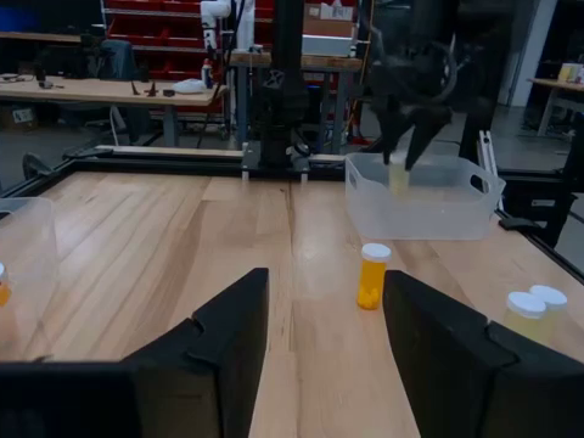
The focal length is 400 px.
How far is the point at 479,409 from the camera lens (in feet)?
0.200

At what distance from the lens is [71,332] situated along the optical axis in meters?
0.328

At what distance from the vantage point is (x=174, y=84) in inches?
80.91

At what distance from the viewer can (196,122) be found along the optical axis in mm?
3030

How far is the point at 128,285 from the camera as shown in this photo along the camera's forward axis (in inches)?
15.57

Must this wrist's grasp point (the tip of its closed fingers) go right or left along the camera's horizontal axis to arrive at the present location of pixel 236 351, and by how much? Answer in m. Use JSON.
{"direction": "left", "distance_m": 0.021}

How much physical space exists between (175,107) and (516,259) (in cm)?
173.8

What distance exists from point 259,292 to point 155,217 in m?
0.487

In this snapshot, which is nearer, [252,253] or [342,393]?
[342,393]

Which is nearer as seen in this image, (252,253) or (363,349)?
(363,349)

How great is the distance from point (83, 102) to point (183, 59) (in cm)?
176.5

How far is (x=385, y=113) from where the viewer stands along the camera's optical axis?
19.70 inches

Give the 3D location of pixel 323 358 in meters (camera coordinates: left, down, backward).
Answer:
(-0.026, 0.115, -0.324)

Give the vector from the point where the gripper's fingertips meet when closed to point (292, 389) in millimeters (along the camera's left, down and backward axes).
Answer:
(11, 108, -184)

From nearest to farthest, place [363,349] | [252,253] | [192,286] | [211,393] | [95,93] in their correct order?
[211,393], [363,349], [192,286], [252,253], [95,93]

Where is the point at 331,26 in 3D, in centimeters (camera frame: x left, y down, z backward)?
(-20.9, -101.9, -207.8)

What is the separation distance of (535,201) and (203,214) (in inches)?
23.24

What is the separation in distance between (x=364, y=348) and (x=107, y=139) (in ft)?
10.940

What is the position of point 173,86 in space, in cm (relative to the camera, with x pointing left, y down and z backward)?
(61.1, -68.0, -203.7)

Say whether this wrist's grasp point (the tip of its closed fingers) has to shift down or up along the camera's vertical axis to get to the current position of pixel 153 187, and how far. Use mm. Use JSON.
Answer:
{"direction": "up", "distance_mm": 70}

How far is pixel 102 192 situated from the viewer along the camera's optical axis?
0.611 meters

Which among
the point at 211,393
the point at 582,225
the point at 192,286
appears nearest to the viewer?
the point at 211,393

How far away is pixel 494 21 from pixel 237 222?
388mm

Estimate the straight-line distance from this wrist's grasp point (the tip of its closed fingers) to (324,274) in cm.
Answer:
33.6

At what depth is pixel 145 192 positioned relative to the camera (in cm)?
62.4

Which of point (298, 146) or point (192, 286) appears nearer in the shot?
point (192, 286)

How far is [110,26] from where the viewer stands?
322.8 centimetres
